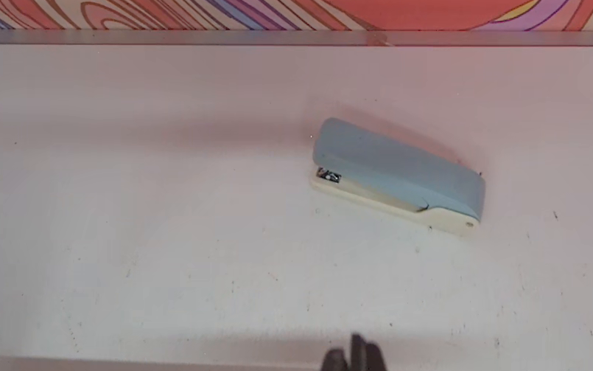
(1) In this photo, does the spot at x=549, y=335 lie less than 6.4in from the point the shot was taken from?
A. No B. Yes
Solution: A
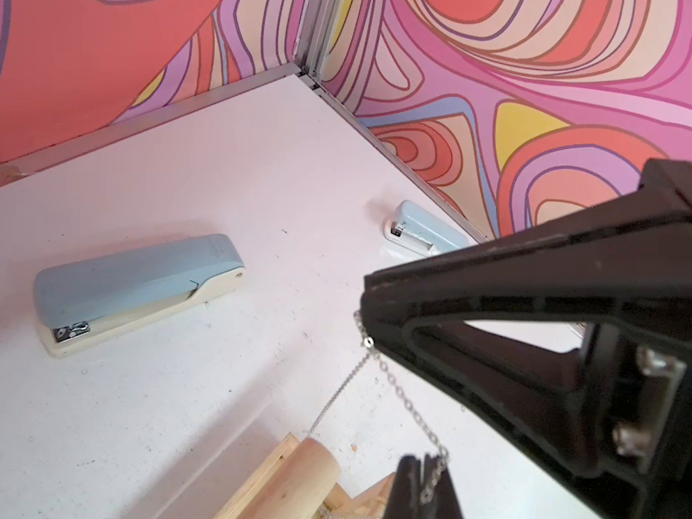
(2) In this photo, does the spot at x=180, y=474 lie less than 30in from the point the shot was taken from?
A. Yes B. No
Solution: A
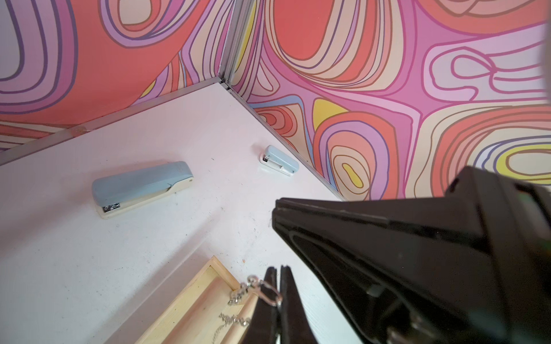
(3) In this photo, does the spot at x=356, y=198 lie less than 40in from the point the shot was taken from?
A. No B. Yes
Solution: B
